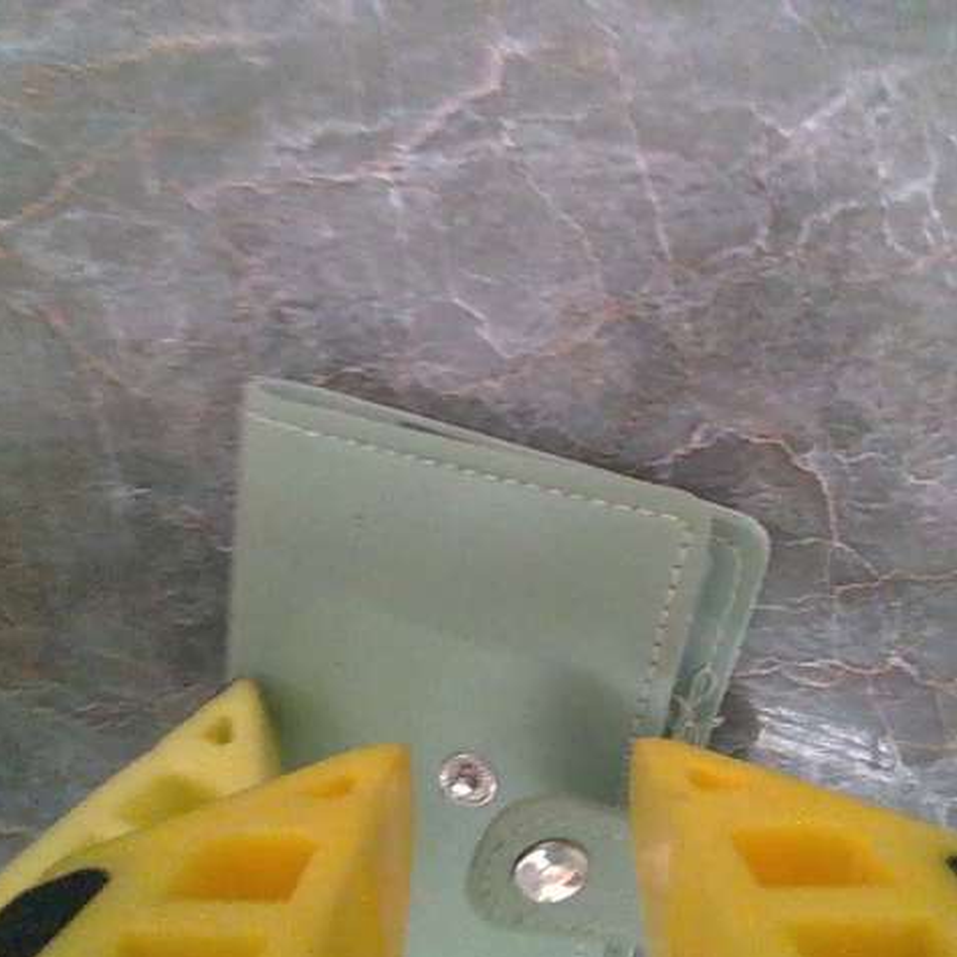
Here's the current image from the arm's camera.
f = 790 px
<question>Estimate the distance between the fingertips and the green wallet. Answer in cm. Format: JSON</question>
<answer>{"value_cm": 3.2}</answer>
